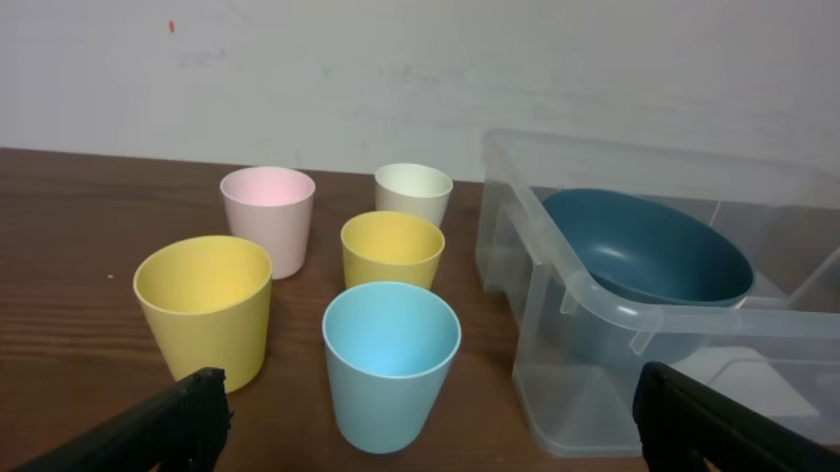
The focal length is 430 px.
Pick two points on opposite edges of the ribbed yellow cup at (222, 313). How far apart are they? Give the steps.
True size ≈ 6.9 cm
Opposite edges: (144, 308), (267, 316)
Size in the image = √((267 - 144)² + (316 - 308)²) = 123 px
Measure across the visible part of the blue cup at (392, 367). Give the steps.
True size ≈ 6.1 cm
Opposite edges: (328, 367), (448, 367)
Size in the image = 448 - 328 = 120 px
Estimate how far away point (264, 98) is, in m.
0.54
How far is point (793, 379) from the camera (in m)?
0.23
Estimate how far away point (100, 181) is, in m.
0.49
